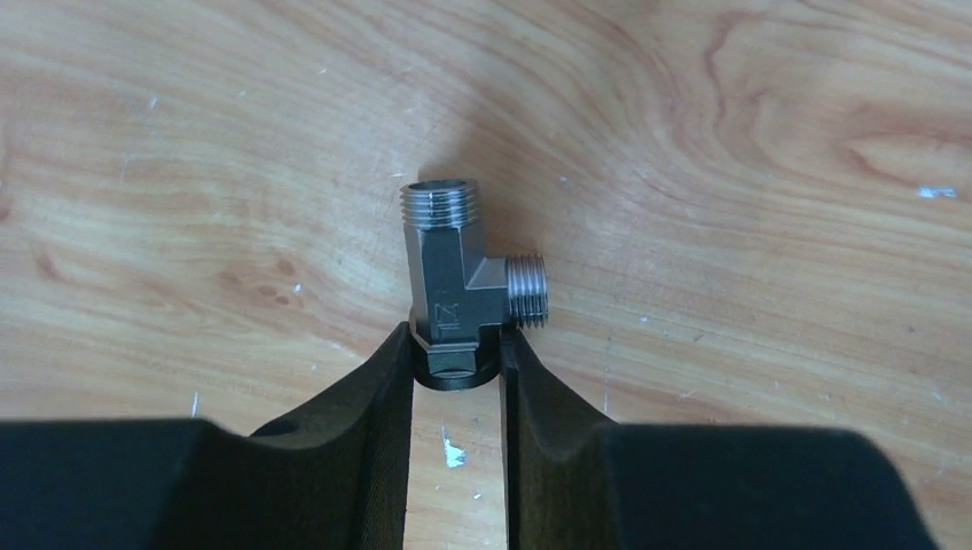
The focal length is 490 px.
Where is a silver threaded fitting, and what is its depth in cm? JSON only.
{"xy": [524, 266], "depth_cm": 12.7}
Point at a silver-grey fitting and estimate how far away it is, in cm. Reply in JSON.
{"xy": [477, 292], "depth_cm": 12.6}
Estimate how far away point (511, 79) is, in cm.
12.4
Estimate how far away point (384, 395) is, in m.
0.091
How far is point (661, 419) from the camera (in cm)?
16.0
